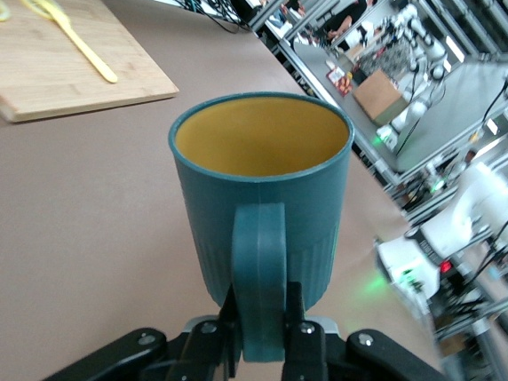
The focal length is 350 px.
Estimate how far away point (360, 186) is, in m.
1.363
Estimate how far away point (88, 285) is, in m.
0.326
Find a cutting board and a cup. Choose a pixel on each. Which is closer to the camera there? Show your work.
Cutting board: pixel (48, 79), depth: about 42.9 cm
Cup: pixel (261, 158), depth: about 19.2 cm
Depths: 19.2 < 42.9
Answer: cup
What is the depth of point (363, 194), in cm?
133.2
